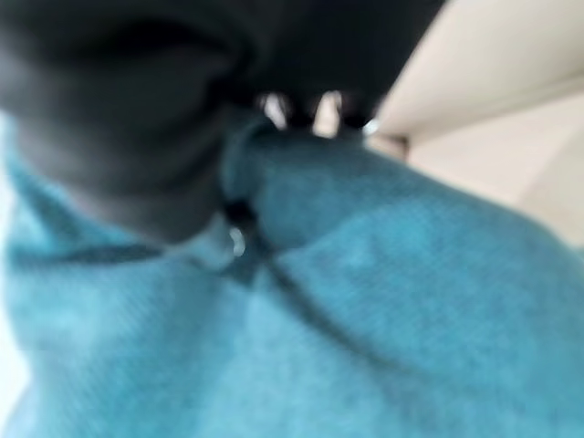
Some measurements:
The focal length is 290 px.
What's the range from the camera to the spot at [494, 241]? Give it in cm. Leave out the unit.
7.8

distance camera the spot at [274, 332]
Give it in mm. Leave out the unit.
84

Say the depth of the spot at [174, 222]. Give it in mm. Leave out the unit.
69

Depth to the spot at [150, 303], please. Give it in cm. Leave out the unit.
8.2

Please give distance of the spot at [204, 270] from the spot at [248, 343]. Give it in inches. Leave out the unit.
1.0

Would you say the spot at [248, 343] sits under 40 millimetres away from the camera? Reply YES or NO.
NO

